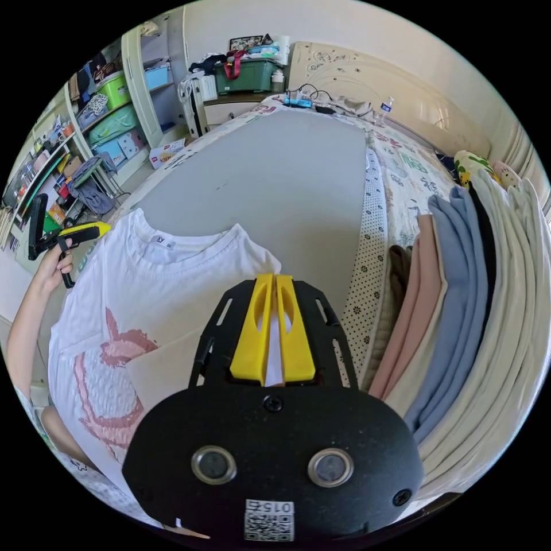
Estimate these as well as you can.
how far away is point 303,204 from the camera in this shot
(in millimetres) Use a full sentence. -> Point 303,204 has a depth from the camera of 376 millimeters.
I want to know how far point 413,355 is from the camera. (in millimetres) Use a full sentence. -> The estimated depth of point 413,355 from the camera is 175 millimeters.
Given 200 millimeters, is point 178,187 nearer the camera than that? (Y/N) -> N
Depth estimate for point 193,282, please. (in millimetres) Use a full sentence. -> From the lens, point 193,282 is about 282 millimeters away.
Quick one: depth of point 247,156 in millimetres? Use a full sentence. -> In camera coordinates, point 247,156 has a depth of 473 millimeters.
Estimate the camera's range to point 300,201. (in millimetres) Use a full sentence. -> The distance from the camera to point 300,201 is 379 millimeters.
What's the spatial distance between point 300,201 and point 180,214 in millimetres? Use a full sentence. -> From point 300,201 to point 180,214 it is 309 millimeters.
